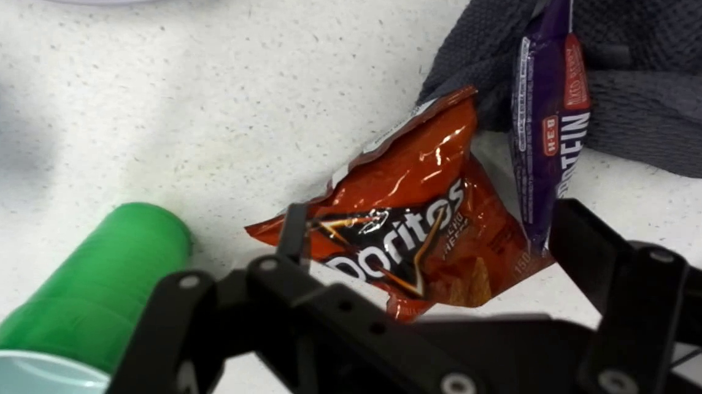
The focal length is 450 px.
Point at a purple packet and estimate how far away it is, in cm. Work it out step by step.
Location: (548, 94)
Opposite edges: (511, 105), (590, 107)
Size in pixels = sqrt((590 - 511)**2 + (107 - 105)**2) = 79 px
Physical size ~ 3.5 cm
Depth = focal length * physical size / size in pixels = 450 * 3.5 / 79 = 19.9 cm
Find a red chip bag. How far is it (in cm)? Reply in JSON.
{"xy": [416, 210], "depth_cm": 20.7}
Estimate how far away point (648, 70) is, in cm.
21.2
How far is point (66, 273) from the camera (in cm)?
23.4
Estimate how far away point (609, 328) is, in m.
0.08
